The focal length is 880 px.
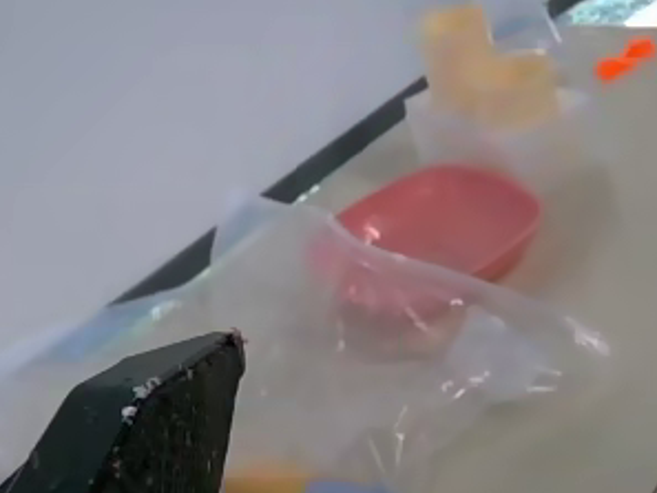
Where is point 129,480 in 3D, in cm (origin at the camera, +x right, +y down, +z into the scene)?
(-1.6, 1.9, 7.1)

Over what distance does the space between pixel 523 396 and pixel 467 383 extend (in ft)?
0.096

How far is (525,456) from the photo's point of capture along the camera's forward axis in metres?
0.409

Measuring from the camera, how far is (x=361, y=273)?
0.485 meters

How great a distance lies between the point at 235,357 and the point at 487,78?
0.513 metres

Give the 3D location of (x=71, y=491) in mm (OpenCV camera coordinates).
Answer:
(-19, 19, 67)

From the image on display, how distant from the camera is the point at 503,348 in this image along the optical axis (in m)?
0.437

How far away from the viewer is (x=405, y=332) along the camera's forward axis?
461 millimetres

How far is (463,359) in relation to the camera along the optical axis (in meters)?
0.447

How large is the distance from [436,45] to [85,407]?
0.573 meters

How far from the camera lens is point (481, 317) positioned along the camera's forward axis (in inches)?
17.59

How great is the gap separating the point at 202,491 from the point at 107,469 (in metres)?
0.021

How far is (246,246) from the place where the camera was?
1.895ft

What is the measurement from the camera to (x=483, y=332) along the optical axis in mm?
443

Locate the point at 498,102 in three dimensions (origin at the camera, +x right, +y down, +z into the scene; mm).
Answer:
(115, -97, 582)

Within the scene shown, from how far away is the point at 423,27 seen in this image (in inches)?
24.97
